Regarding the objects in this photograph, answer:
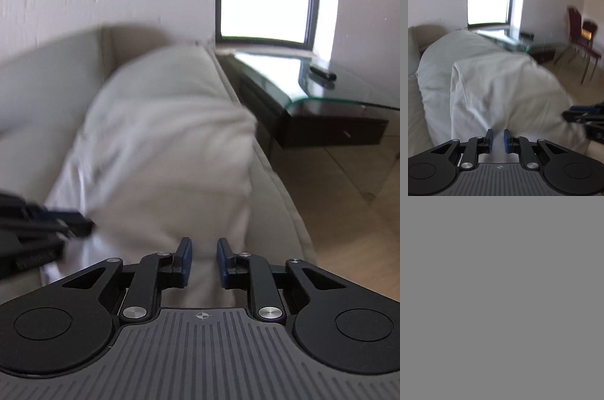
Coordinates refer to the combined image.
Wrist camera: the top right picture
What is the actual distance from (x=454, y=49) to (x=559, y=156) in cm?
42.7

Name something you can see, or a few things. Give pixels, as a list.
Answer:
- garment (498, 90)

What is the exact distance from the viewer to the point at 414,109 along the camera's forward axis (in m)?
0.262

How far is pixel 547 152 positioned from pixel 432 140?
0.243m

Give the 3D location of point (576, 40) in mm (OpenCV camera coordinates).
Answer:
(826, -679, 1003)

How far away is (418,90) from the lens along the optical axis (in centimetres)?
32.7

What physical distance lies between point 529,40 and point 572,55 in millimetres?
1554

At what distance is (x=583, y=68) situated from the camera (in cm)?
137.0

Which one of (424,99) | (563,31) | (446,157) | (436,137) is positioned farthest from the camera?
(563,31)

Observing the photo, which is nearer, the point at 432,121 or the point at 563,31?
the point at 432,121

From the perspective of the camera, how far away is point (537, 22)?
0.936m

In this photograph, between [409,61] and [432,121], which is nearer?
[432,121]

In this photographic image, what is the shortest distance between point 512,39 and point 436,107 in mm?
525

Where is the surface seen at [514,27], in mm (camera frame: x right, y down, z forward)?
(86, -646, 887)

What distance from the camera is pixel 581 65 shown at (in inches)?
56.78

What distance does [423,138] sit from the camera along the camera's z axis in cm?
20.1

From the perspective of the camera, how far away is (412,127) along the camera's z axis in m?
0.216

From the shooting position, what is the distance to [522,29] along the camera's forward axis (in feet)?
2.915
